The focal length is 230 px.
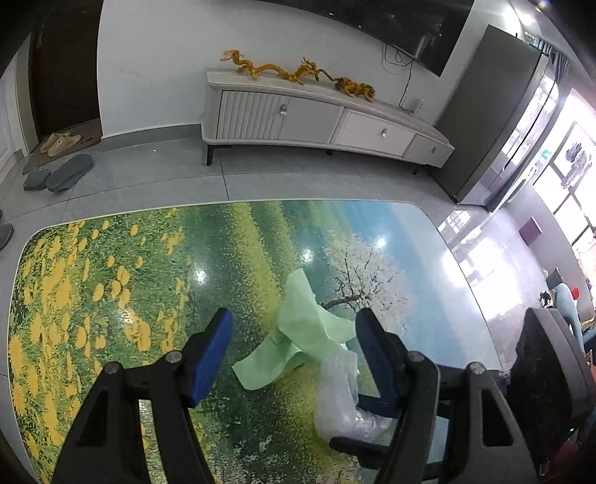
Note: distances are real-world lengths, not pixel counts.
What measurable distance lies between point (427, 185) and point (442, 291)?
1.72 m

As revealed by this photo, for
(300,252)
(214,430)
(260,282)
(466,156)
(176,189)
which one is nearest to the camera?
(214,430)

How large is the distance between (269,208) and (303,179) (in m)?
0.92

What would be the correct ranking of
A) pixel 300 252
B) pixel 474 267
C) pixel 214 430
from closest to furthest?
pixel 214 430, pixel 300 252, pixel 474 267

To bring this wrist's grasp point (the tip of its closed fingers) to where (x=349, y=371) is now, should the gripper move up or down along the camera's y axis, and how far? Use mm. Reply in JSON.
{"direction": "down", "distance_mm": 36}

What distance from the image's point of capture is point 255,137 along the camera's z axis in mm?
938

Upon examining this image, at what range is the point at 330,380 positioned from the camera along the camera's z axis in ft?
0.38

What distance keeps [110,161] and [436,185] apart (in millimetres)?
2367

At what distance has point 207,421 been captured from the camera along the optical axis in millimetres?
115

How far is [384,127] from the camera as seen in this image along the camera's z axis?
43.80 inches

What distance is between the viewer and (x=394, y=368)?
70mm

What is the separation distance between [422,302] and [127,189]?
1.07 meters

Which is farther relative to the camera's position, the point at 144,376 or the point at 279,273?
the point at 279,273

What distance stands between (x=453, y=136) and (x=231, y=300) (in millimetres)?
2128

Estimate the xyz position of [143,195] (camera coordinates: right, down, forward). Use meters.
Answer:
(-0.621, -0.229, 0.773)

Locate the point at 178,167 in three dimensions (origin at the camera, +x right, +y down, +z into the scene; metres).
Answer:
(-0.542, -0.390, 0.918)

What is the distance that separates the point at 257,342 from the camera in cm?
15.9

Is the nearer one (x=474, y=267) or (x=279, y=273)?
(x=279, y=273)

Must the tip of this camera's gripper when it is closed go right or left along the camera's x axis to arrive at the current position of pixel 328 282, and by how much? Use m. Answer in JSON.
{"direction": "right", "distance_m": 0.031}

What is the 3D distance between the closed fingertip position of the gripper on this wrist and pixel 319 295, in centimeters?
7.0

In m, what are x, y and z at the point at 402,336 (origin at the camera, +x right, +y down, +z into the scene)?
(0.104, 0.082, 0.193)

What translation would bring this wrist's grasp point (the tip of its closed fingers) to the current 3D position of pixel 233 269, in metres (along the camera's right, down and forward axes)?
(-0.052, -0.019, 0.058)

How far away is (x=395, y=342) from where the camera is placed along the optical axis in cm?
8.4

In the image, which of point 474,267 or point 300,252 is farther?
point 474,267

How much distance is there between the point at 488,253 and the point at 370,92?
148.0cm

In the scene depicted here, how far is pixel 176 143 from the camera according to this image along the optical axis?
1025 millimetres

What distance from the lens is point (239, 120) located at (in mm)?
834
